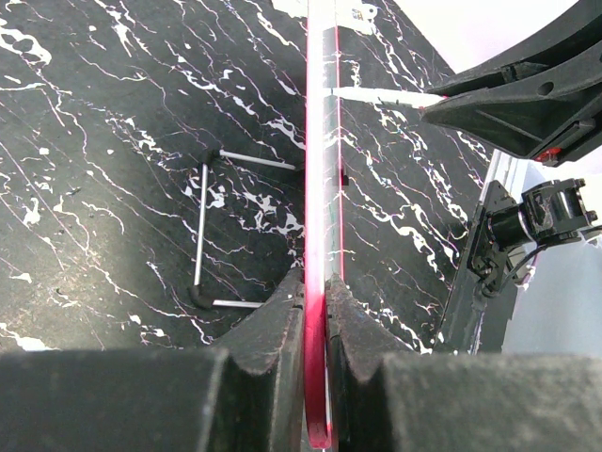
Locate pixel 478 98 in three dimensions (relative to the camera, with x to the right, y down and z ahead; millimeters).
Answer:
(113, -81, 252)

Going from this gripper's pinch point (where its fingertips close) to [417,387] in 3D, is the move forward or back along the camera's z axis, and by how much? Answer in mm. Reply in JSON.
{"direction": "back", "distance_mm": 119}

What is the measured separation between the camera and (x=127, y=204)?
35.4 cm

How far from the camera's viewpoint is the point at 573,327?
70.0 cm

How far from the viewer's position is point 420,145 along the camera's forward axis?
23.97 inches

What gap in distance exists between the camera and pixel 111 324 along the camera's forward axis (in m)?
0.32

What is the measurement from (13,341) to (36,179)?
12.2 cm

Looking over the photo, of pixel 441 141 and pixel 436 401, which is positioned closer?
pixel 436 401

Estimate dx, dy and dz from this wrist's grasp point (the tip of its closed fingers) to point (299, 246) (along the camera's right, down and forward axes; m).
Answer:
(-0.006, 0.002, 0.287)

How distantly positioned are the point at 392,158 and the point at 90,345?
42.4 centimetres

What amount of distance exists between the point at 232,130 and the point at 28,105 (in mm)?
177

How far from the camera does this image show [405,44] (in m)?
0.67

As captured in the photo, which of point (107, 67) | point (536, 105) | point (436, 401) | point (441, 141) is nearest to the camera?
point (436, 401)

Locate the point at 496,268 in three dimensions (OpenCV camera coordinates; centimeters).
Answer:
(29.4, 6.4, 59.4)

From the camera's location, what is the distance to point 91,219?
1.103ft

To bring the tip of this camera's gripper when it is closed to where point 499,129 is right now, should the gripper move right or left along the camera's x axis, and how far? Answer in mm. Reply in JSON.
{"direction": "right", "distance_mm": 132}

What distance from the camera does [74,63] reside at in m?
0.37

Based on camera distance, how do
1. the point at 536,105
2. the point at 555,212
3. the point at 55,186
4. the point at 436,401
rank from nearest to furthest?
the point at 436,401 → the point at 536,105 → the point at 55,186 → the point at 555,212

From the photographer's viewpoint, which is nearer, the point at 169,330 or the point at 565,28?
the point at 565,28

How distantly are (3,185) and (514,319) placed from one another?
65.1 cm

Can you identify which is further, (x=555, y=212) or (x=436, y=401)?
(x=555, y=212)

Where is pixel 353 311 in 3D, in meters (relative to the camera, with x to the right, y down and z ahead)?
(0.013, 0.021, 0.098)

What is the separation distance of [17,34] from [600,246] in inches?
41.75

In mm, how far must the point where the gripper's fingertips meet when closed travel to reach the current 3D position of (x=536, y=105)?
192

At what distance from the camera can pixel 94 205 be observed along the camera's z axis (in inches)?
13.39

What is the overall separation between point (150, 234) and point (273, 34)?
11.92 inches

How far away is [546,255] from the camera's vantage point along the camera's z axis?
0.72m
